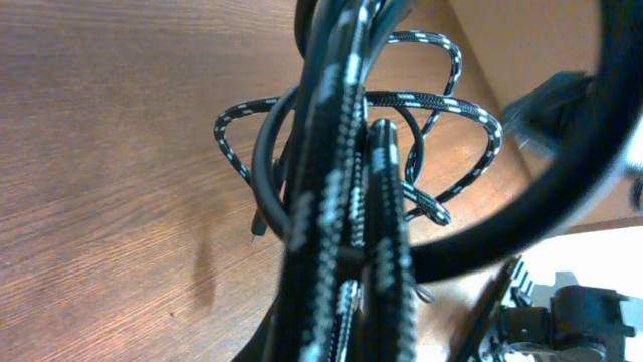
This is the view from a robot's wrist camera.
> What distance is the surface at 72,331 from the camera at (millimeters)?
206
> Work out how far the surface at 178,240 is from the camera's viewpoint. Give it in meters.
0.263
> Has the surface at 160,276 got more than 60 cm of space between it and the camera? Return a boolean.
False
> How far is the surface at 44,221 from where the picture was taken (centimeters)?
21.3
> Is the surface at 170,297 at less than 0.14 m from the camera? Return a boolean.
False
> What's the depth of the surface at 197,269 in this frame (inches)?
10.4
